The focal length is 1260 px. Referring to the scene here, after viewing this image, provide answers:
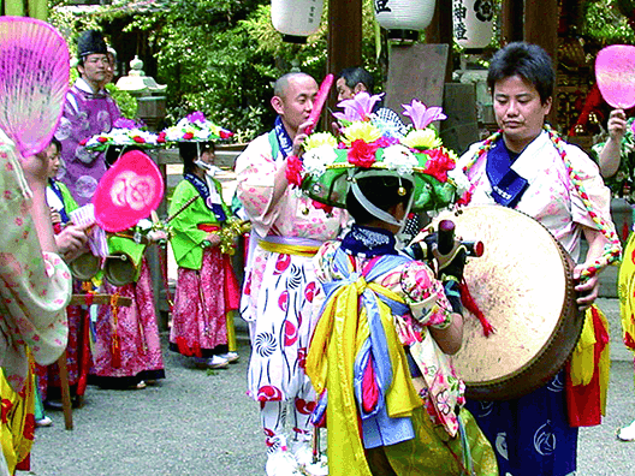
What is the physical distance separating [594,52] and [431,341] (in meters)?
8.52

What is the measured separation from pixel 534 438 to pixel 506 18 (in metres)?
8.77

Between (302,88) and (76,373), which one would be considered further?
(76,373)

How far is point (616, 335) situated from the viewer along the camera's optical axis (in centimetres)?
776

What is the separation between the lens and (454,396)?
3340 millimetres

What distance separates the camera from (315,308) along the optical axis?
5156 millimetres

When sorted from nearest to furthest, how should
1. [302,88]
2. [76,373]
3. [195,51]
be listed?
[302,88] → [76,373] → [195,51]

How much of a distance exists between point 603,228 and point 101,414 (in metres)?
3.33

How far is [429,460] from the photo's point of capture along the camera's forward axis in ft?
10.7

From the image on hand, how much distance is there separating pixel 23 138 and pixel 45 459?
3215 mm

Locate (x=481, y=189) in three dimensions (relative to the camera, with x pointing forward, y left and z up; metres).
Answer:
(4.15, -0.54, 0.16)

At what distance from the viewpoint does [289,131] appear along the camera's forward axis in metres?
5.40

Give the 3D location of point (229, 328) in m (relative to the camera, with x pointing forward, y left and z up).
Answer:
(7.69, 0.52, -0.54)

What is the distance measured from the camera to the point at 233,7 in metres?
18.1

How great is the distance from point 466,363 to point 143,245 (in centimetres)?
362

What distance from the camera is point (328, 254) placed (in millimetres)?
3426

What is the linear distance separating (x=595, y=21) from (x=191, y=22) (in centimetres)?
617

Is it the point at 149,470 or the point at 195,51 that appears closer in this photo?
the point at 149,470

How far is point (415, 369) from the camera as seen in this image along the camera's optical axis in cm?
325

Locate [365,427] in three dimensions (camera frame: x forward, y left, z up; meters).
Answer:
(3.21, -0.12, -0.47)

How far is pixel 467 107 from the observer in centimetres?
909

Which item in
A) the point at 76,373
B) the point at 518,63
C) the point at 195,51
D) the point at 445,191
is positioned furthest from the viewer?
the point at 195,51

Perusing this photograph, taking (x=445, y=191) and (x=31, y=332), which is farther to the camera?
(x=445, y=191)
